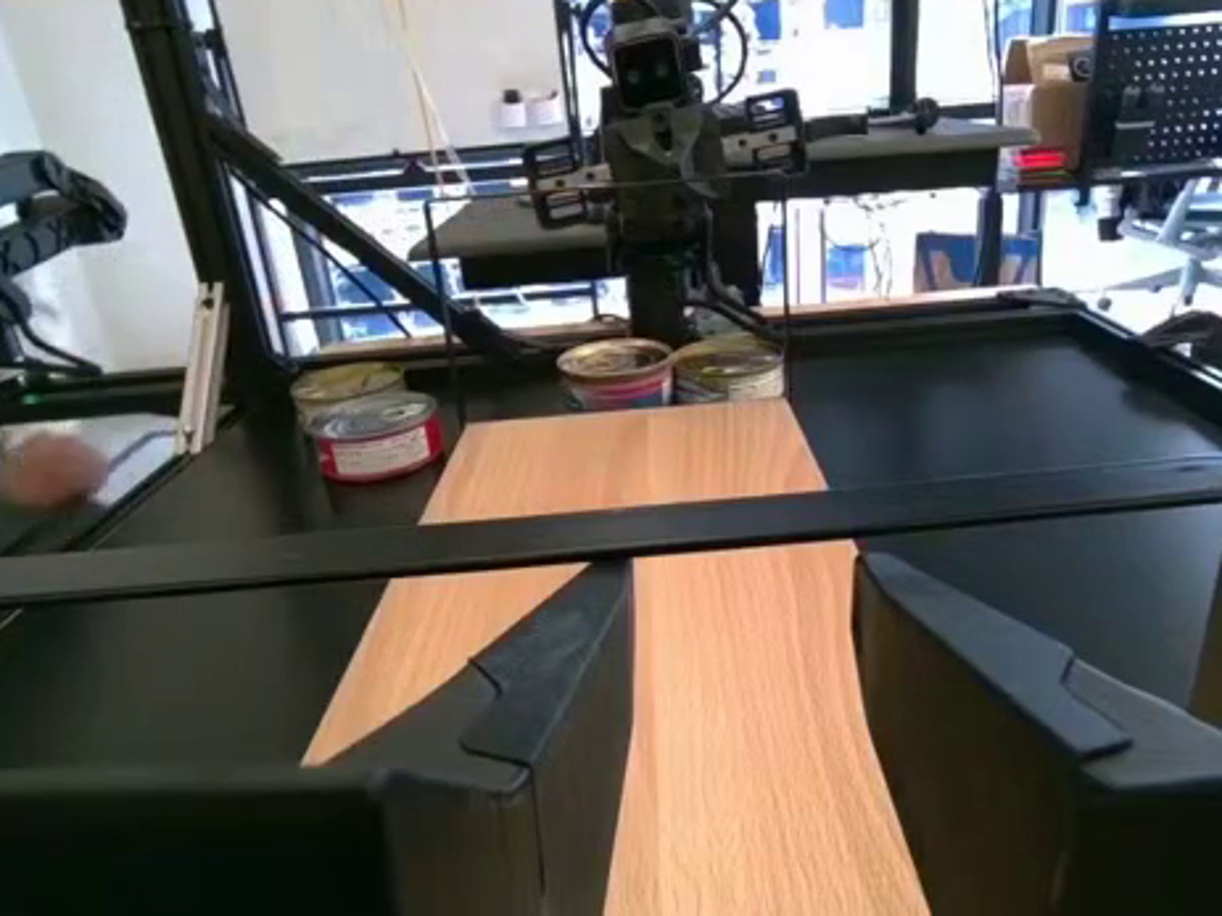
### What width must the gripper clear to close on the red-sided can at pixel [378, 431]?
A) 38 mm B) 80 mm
B

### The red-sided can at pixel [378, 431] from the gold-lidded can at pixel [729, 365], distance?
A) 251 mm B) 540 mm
A

